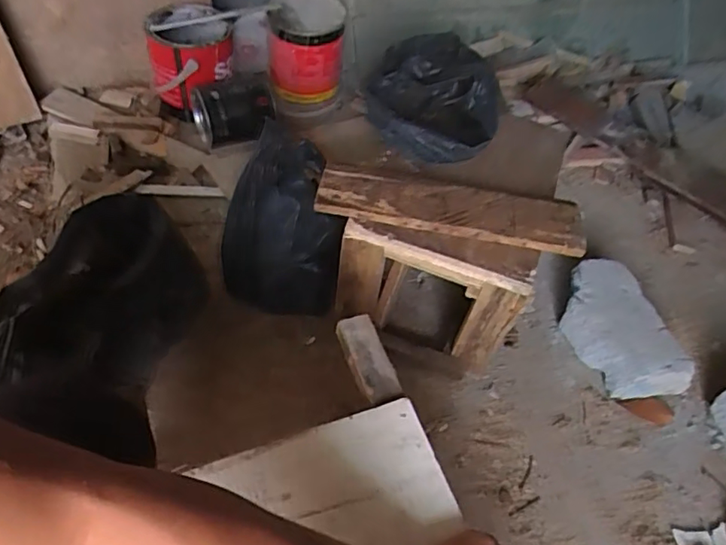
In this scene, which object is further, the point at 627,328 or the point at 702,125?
the point at 702,125

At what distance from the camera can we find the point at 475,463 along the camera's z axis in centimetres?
71.7

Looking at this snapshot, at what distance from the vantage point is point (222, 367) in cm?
75.8

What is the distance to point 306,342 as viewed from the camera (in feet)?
2.606

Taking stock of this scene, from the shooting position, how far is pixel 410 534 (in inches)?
17.42

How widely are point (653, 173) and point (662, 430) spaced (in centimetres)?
52.7

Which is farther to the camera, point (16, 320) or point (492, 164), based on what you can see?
point (492, 164)

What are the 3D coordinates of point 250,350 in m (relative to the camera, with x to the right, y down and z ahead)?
(-0.154, 0.107, 0.772)

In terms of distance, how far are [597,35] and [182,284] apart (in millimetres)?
1132

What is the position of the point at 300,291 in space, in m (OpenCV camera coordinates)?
(-0.094, 0.029, 0.842)

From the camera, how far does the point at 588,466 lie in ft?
2.394

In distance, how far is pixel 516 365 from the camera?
0.815 meters

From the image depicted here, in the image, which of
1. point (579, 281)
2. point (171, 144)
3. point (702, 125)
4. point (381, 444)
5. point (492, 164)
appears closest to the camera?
point (381, 444)

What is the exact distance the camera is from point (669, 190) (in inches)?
42.29

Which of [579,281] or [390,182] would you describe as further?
[579,281]

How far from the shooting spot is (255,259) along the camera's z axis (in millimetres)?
799

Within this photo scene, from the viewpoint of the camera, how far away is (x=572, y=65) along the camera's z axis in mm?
1306

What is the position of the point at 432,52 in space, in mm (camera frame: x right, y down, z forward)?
(101, -318, 813)

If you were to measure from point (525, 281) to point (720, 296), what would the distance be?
0.537 meters

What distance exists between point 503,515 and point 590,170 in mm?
722

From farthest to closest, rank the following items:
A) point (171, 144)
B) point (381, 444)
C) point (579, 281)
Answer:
point (171, 144)
point (579, 281)
point (381, 444)

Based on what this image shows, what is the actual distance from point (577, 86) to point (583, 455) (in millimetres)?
901

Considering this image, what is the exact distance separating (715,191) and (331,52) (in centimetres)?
79.3
